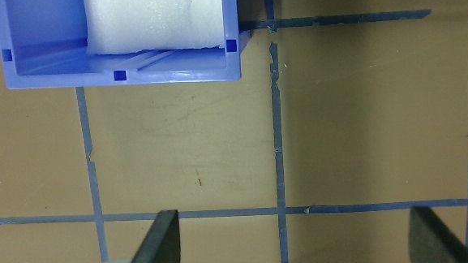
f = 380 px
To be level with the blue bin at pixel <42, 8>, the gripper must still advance 20 cm.
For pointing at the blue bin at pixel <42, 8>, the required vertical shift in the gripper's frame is up.
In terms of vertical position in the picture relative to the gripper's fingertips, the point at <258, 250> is further down.
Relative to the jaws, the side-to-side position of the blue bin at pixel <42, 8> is 22 cm to the left.
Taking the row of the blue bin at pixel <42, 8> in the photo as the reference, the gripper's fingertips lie below it.
